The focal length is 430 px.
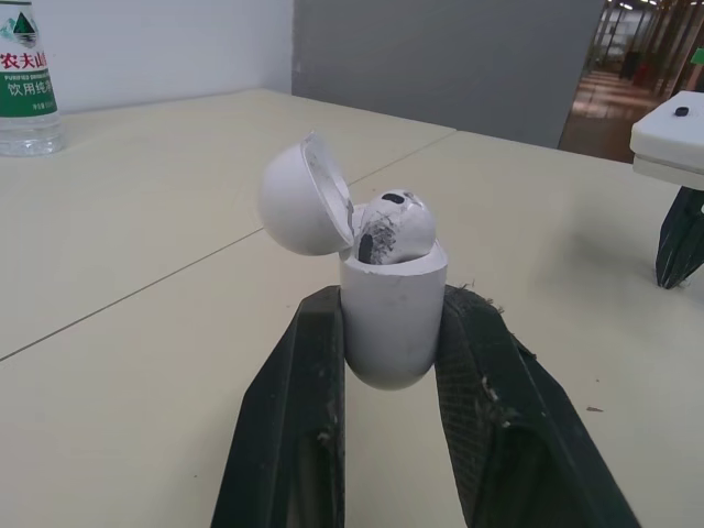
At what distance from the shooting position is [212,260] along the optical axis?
261 millimetres

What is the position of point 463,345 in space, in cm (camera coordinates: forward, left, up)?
(7.0, -1.8, -1.3)

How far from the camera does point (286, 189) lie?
0.072 metres

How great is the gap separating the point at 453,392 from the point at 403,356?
11 mm

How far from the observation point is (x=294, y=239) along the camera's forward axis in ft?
0.251

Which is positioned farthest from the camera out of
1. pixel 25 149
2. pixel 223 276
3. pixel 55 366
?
pixel 25 149

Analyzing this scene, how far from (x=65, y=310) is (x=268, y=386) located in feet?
0.627

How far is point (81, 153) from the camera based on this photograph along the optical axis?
0.416 m

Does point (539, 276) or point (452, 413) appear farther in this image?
point (539, 276)

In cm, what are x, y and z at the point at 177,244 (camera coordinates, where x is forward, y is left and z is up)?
(27.3, 11.1, 1.2)

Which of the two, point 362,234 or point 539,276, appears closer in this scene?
point 362,234

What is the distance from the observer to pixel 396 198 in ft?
0.253

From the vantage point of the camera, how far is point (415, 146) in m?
0.538

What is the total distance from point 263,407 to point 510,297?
216mm

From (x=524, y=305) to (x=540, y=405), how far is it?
0.198 m

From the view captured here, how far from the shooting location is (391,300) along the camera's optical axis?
75mm

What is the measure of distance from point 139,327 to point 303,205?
0.167 meters

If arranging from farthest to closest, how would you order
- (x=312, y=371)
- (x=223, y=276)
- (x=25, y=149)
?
(x=25, y=149), (x=223, y=276), (x=312, y=371)

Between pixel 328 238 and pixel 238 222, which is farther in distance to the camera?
pixel 238 222

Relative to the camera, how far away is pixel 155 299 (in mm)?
223

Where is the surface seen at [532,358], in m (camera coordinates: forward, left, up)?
(0.068, -0.028, -0.015)

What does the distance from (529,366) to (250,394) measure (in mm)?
43

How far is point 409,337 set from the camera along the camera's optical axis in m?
0.078
